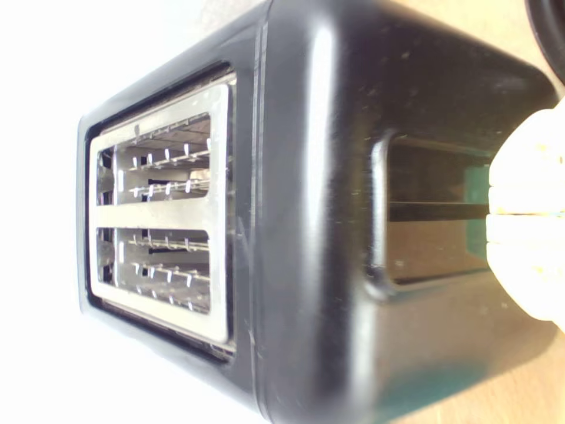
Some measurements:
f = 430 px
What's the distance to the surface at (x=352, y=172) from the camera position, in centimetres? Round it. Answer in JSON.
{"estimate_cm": 22}
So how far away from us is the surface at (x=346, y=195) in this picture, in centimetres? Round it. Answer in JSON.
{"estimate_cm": 22}
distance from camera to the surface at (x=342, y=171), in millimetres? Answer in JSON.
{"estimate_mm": 222}
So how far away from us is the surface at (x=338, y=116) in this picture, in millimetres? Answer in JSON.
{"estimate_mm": 224}
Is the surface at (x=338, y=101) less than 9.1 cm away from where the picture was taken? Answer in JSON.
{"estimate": false}
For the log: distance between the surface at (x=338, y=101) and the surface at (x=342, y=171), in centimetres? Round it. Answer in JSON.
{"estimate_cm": 4}
